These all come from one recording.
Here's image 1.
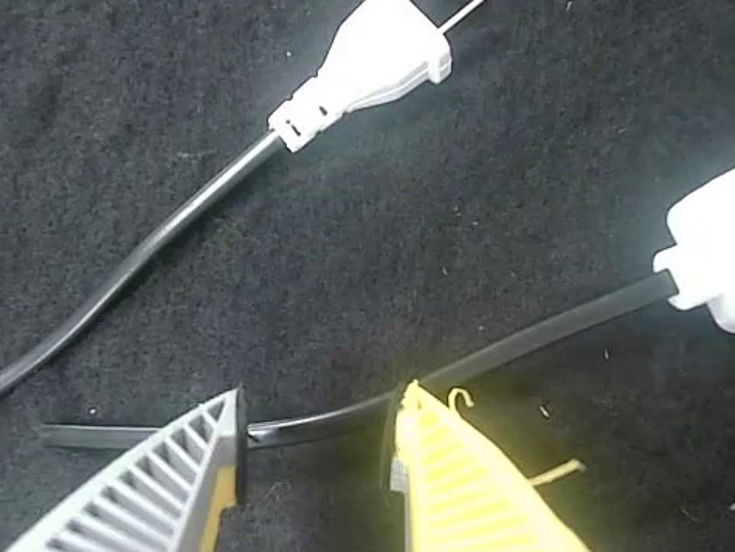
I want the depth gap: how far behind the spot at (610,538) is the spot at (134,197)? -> around 0.021 metres
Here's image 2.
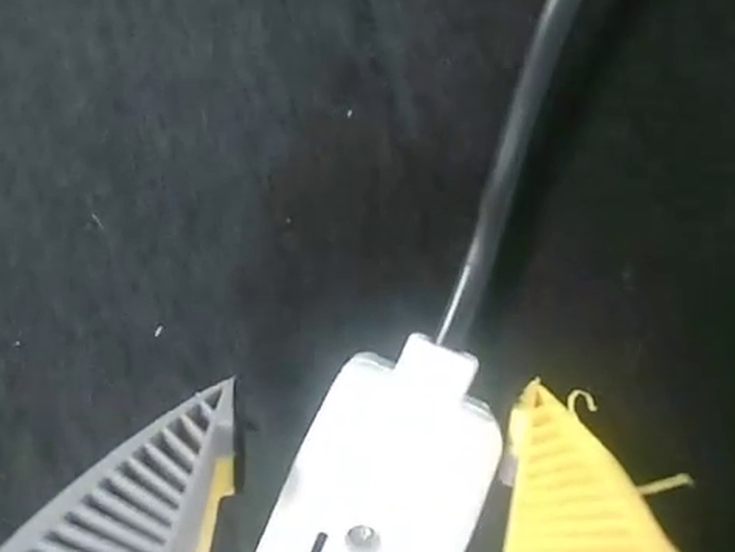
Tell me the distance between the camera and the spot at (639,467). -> around 0.141 metres
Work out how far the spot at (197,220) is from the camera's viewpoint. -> around 0.148 metres
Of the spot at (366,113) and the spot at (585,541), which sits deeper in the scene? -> the spot at (366,113)
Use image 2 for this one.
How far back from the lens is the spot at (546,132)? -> around 0.138 metres
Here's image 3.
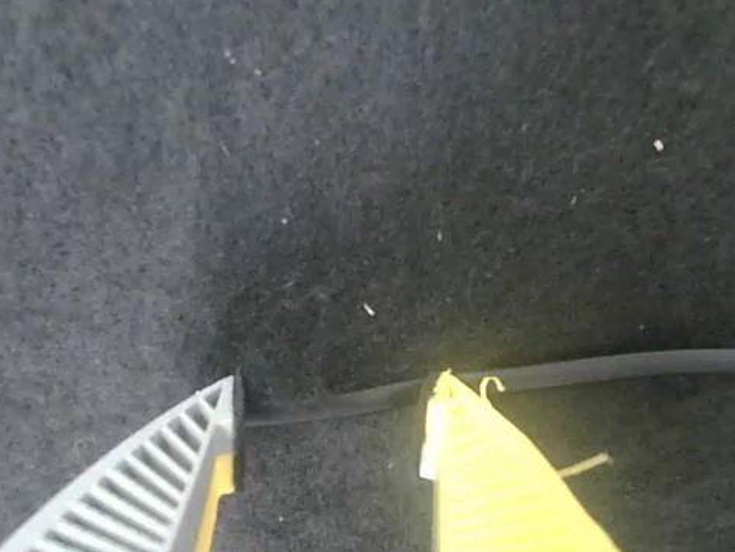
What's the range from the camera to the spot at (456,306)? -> around 0.117 metres
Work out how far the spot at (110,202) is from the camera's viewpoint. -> around 0.107 metres
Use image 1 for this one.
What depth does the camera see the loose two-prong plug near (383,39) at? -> around 0.150 metres
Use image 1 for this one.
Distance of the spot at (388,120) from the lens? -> around 0.158 metres
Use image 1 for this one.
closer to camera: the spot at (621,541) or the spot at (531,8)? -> the spot at (621,541)
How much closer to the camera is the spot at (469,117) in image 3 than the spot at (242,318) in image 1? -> 0.042 metres
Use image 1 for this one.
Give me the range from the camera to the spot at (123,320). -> around 0.152 metres
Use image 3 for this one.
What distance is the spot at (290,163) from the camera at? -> around 0.108 metres
